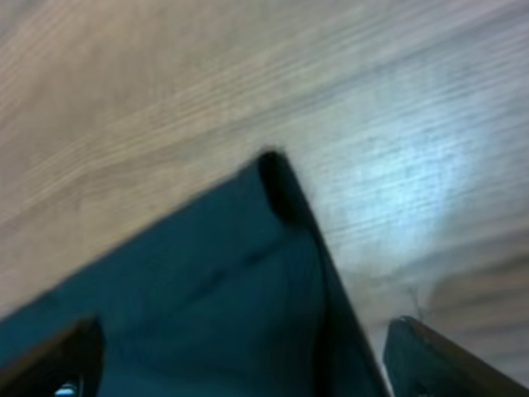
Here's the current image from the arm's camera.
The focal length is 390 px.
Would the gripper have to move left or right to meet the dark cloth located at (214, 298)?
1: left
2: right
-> 1
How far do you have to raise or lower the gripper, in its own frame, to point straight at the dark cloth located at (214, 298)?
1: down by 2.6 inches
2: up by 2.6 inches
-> 1
